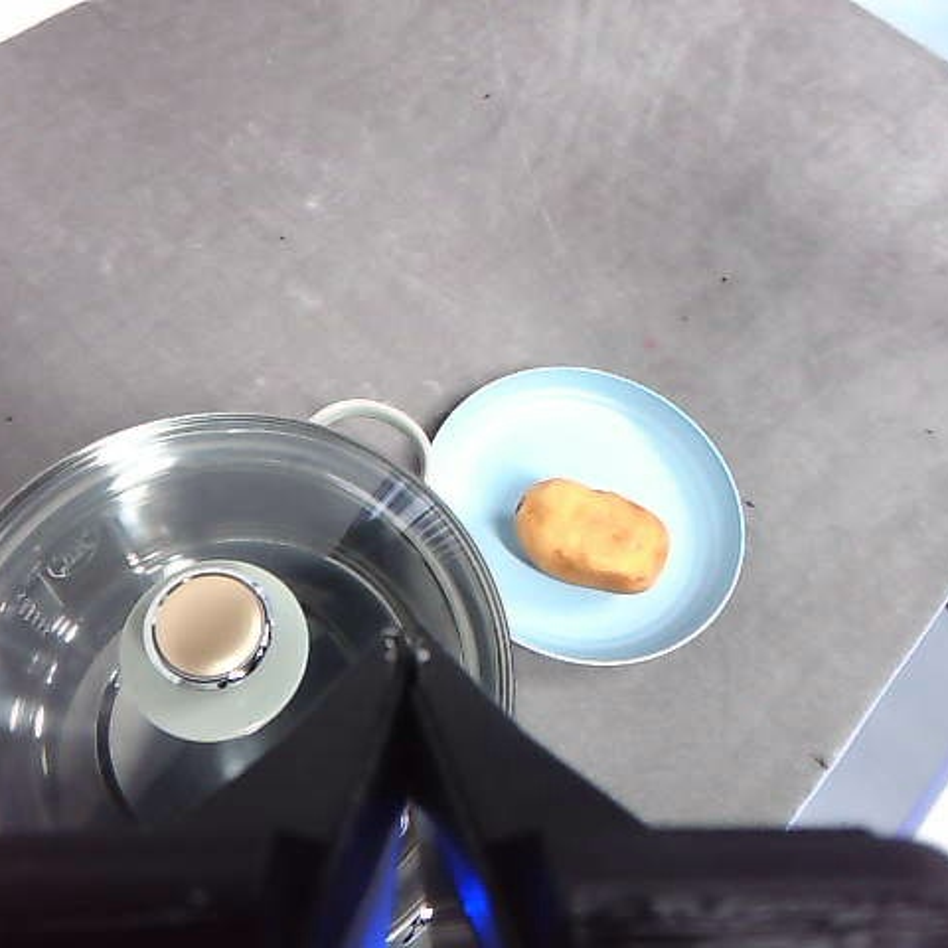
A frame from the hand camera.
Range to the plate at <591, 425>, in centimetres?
Around 59.9 cm

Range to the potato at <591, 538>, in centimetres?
Around 50.7 cm

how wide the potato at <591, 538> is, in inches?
Around 2.2 in

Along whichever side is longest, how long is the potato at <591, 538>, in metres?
Around 0.088 m

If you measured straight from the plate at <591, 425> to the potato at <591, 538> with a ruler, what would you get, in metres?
Around 0.117 m

